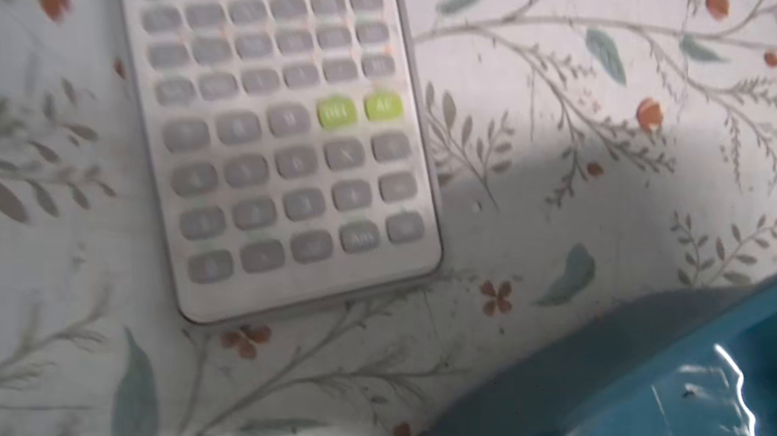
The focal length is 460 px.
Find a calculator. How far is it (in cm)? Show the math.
Position in the image: (283, 98)
Edges: (138, 90), (403, 39)
Span in pixels = √((403 − 138)² + (90 − 39)²) = 270 px
True span ≈ 7.5 cm
Distance from the camera = focal length × true span ÷ span in pixels = 460 × 7.5 ÷ 270 = 12.8 cm
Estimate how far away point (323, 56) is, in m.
0.13
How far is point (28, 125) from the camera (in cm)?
13.0
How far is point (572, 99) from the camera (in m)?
0.16
